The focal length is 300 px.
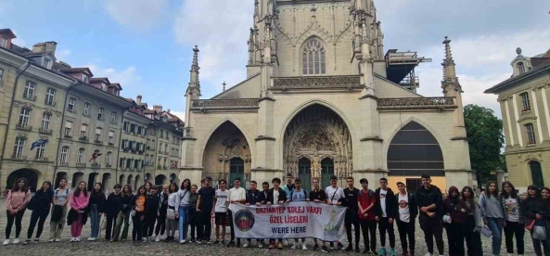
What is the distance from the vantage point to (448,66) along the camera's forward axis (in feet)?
69.3

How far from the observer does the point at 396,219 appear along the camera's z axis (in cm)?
616

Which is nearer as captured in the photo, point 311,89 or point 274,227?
point 274,227

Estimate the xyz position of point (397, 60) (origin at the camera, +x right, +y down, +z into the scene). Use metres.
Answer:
(12.64, -6.94, 30.40)

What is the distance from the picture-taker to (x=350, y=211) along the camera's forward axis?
6.76 metres

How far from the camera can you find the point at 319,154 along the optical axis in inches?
884

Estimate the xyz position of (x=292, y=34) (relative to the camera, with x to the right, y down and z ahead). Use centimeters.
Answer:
(161, -837, 2662)

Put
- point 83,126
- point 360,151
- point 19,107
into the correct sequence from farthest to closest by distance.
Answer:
point 83,126 → point 19,107 → point 360,151

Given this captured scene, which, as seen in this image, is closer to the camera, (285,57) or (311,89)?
(311,89)

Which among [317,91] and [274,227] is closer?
[274,227]

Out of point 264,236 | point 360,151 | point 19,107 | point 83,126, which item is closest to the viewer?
point 264,236

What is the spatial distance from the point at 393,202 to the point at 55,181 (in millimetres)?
29683

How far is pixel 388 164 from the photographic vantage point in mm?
19993

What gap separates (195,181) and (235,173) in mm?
3226

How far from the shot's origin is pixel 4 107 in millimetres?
22343

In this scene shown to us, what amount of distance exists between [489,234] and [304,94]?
16149mm

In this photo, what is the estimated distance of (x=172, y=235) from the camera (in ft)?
25.9

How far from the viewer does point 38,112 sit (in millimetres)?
24788

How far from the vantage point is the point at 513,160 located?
2540 centimetres

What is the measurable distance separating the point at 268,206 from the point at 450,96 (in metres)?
18.5

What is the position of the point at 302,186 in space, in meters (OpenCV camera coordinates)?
(2.13, 4.44, 22.53)

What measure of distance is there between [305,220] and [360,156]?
13032 mm

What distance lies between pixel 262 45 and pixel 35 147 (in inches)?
799
